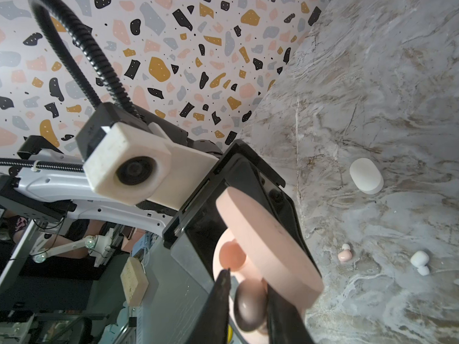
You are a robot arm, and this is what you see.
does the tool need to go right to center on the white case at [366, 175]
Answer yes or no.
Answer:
Yes
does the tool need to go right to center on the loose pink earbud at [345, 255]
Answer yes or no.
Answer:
Yes
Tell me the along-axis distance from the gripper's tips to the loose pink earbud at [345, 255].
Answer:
Looks like 0.165 m.
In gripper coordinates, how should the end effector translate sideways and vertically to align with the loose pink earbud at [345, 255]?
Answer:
Move 0.157 m right and 0.182 m down.
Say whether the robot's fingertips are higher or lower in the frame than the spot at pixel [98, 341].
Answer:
The robot's fingertips are higher in the frame.
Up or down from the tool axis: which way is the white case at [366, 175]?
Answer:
Shift down.
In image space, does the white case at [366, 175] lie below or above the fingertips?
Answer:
The white case at [366, 175] appears above the fingertips in the frame.
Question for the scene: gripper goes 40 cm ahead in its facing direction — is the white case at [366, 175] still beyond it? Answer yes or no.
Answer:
No
